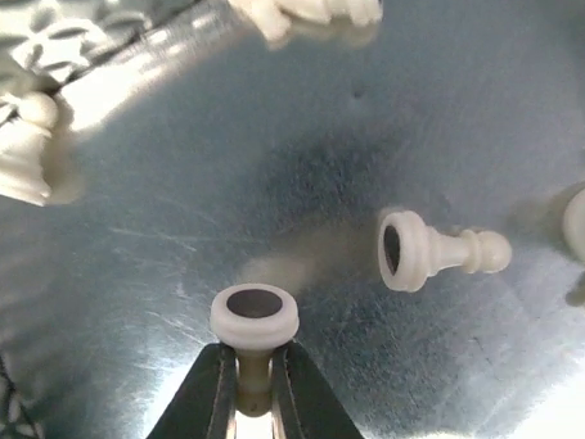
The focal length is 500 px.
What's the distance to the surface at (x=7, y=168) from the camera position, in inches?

Along the camera's viewing axis, the surface at (x=7, y=168) is 4.3 inches out.

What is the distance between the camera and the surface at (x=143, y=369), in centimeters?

The distance from the camera to the surface at (x=143, y=369) is 11.6 centimeters.

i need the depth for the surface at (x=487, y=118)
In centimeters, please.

The distance from the camera to the surface at (x=487, y=118) is 10.7 centimeters.

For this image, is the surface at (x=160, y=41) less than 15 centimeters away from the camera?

yes

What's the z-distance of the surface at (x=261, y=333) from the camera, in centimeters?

Looking through the camera, the surface at (x=261, y=333) is about 8.6 centimeters away.

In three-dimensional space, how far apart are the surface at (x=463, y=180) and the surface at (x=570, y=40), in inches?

The vector from the surface at (x=463, y=180) to the surface at (x=570, y=40) has a length of 1.4 inches.

